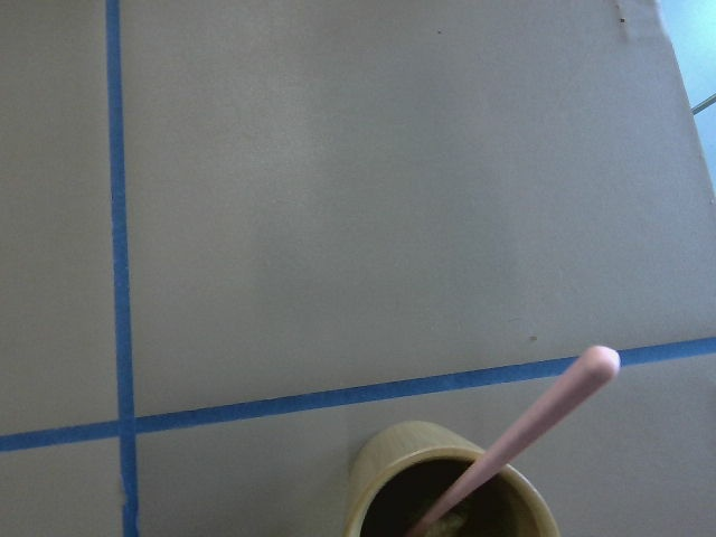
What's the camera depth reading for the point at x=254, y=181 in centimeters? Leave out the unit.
35.4
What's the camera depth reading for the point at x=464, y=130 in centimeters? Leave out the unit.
36.2
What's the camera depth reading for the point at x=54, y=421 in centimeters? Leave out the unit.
32.3
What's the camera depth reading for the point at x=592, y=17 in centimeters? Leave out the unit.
38.0
